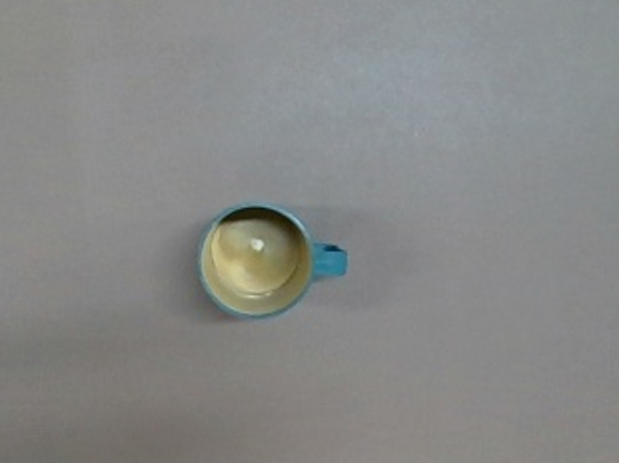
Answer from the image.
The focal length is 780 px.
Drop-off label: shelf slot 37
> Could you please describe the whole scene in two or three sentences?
A single mug with a blue-green outside and a cream or yellowish inside stands on a plain greyish surface, seen from above. Its handle points to the right, and nothing else is on the surface around it.
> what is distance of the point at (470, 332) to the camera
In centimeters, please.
65.1
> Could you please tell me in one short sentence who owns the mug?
I'm afraid the photo can't tell me who owns it.
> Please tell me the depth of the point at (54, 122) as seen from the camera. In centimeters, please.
62.6
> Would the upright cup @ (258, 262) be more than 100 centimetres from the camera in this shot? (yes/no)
no
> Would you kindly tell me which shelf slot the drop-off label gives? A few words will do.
Shelf slot 37
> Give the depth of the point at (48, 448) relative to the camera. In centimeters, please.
64.1
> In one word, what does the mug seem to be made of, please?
Ceramic
